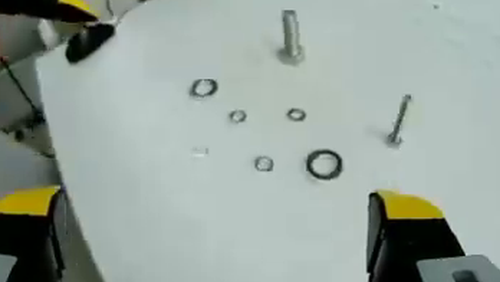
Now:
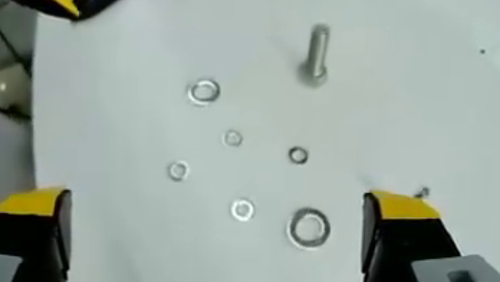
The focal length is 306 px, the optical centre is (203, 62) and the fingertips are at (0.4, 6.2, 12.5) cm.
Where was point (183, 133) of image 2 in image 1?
[192, 124]
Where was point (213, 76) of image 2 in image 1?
[208, 77]
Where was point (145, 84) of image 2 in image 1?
[148, 95]
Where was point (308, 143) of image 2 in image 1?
[302, 105]
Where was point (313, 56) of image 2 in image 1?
[289, 39]
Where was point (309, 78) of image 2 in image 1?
[290, 58]
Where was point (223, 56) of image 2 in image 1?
[213, 59]
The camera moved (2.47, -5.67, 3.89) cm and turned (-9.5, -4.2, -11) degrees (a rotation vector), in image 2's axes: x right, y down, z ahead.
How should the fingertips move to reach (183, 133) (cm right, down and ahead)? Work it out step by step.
In image 1: (192, 124)
Lens distortion: small
Corrected for the turn = (192, 124) rotated by (9.5, 4.2, 11) degrees = (208, 72)
Disparity in y = 72 - 133 = -61 px
Pixels from centre = 72 - 62 = 10 px
Depth = (focal length × move down - pixels from centre × move ahead) / disparity = (306 × (-5.67) - 10 × 3.89) / (-61) = (-1735.02 - 38.9) / (-61) = -1773.92 / (-61) = 29.1 cm
Right of the camera = (x - centre x) × depth / focal length = (183 - 203) × 29.1 / 306 = -1.9 cm
Down from the camera = (y - centre y) × depth / focal length = (133 - 62) × 29.1 / 306 = 6.8 cm
Offset = (right, down, depth) - fingertips = (-1.9, 6.8, 29.1) - (0.4, 6.2, 12.5) = (-2.3, 0.6, 16.6) cm
If I closed now, would that point be between the fingertips? no
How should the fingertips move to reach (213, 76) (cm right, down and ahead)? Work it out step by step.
In image 1: (208, 77)
Lens distortion: small
Corrected for the turn = (208, 77) rotated by (9.5, 4.2, 11) degrees = (232, 29)
Disparity in y = 29 - 76 = -47 px
Pixels from centre = 29 - 62 = -33 px
Depth = (focal length × move down - pixels from centre × move ahead) / disparity = (306 × (-5.67) - (-33) × 3.89) / (-47) = (-1735.02 - (-128.37)) / (-47) = -1606.65 / (-47) = 34.2 cm
Right of the camera = (x - centre x) × depth / focal length = (213 - 203) × 34.2 / 306 = 1.1 cm
Down from the camera = (y - centre y) × depth / focal length = (76 - 62) × 34.2 / 306 = 1.6 cm
Offset = (right, down, depth) - fingertips = (1.1, 1.6, 34.2) - (0.4, 6.2, 12.5) = (0.7, -4.6, 21.7) cm
If I closed now, would that point be between the fingertips? no
